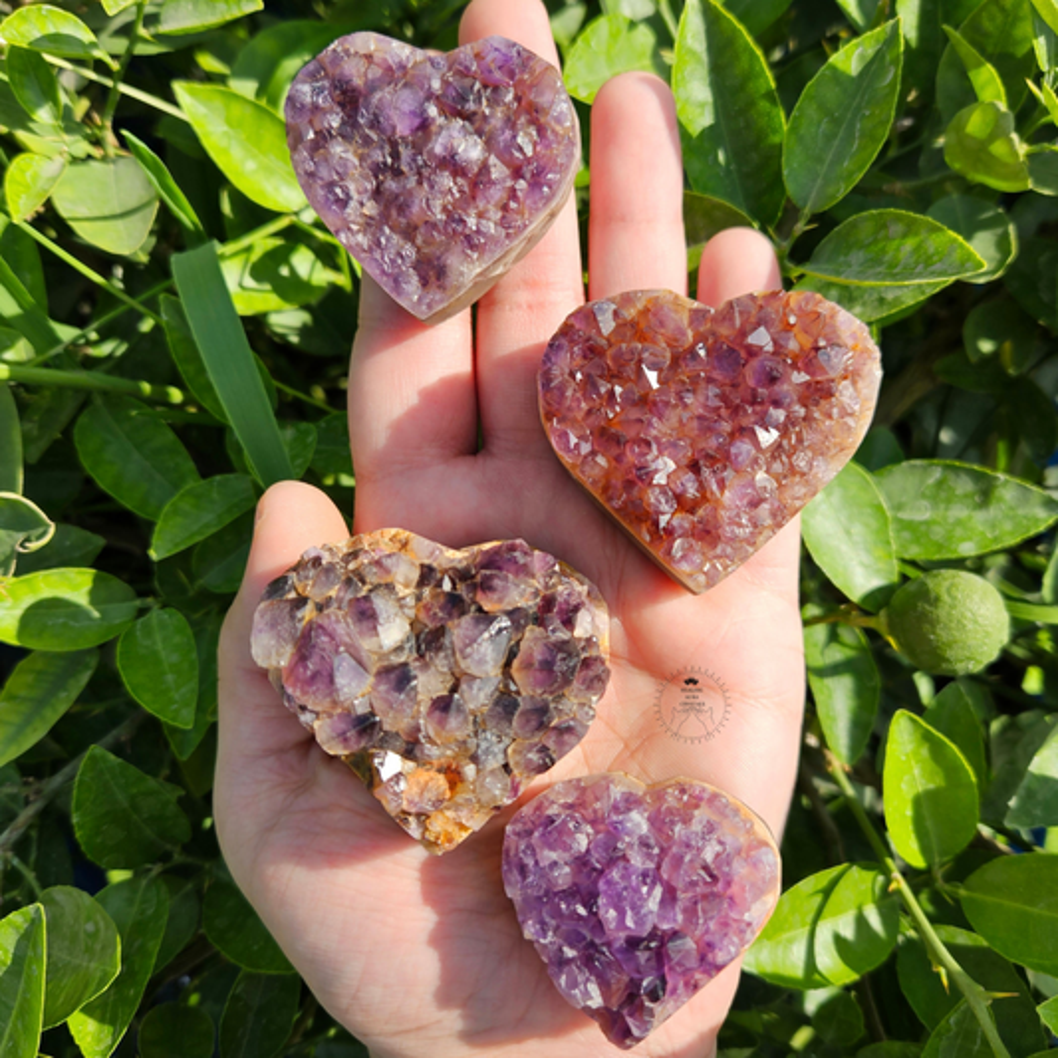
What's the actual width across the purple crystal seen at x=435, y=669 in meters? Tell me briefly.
I'd estimate 0.060 m.
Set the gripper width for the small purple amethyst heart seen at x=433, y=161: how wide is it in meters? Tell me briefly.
Around 0.048 m, I'd say.
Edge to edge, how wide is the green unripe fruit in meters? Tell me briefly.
It's about 0.023 m across.
